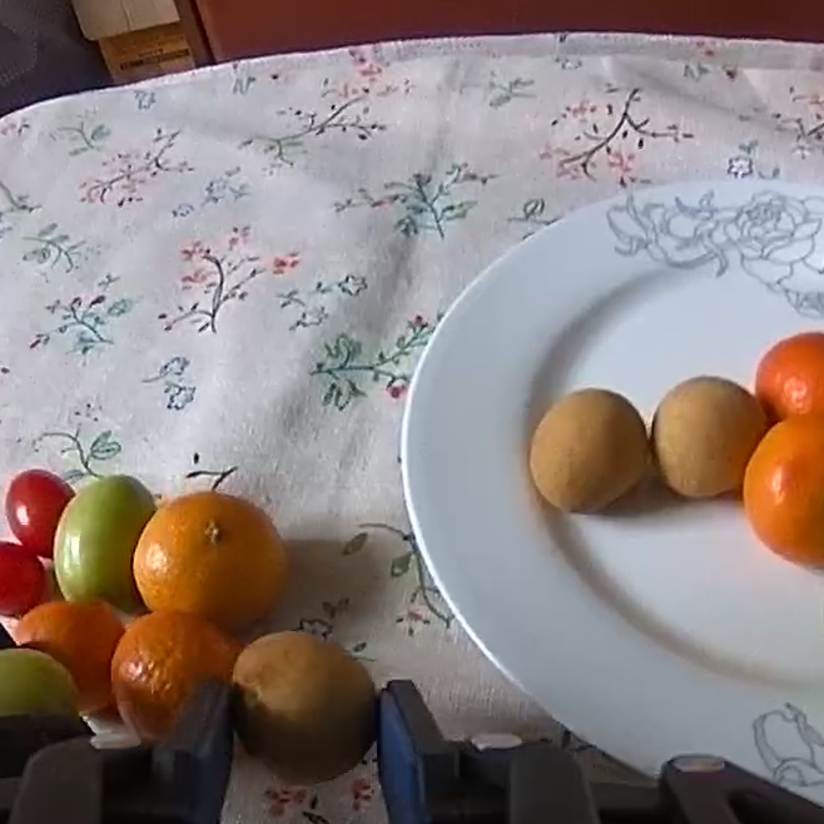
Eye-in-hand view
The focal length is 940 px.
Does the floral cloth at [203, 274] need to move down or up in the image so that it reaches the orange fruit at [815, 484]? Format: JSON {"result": "down"}
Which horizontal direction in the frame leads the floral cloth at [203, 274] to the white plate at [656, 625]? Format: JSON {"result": "right"}
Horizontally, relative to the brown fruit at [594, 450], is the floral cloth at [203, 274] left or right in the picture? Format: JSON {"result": "left"}
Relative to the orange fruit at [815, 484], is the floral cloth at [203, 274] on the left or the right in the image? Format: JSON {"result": "left"}
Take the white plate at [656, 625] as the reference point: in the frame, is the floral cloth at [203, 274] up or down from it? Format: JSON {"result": "up"}
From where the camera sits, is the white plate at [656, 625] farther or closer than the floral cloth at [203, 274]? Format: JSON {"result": "closer"}
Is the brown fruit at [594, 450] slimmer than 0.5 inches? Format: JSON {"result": false}
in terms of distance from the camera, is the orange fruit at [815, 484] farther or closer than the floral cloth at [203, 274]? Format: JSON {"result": "closer"}
